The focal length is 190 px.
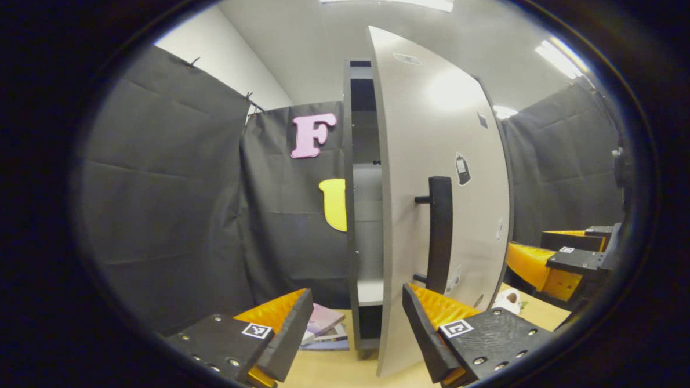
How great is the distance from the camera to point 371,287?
381mm

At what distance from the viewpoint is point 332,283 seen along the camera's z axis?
0.793m

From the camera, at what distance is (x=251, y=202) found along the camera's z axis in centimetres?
88.7

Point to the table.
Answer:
[336,374]

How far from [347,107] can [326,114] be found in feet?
2.520

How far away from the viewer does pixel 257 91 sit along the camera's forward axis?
1282 mm

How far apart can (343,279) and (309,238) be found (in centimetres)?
27.7

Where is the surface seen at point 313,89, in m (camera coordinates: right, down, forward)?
(-0.403, -1.487, 1.957)

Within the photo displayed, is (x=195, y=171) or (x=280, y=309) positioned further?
(x=195, y=171)

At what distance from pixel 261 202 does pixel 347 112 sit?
0.745 meters

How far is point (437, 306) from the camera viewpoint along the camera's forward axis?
0.090m

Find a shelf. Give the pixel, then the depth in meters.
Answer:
(370,290), 0.360 meters

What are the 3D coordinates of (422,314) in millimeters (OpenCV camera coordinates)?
(47, 85, 85)

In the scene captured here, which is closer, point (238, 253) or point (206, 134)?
point (206, 134)

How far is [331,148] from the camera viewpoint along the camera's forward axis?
953mm

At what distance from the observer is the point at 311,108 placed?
1015mm

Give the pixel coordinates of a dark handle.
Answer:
[439, 235]

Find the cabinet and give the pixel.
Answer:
[353, 212]

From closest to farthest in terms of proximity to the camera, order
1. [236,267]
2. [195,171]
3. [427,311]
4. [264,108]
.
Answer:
1. [427,311]
2. [195,171]
3. [236,267]
4. [264,108]

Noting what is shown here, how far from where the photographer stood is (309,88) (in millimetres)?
1938

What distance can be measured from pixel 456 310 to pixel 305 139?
1.031 m
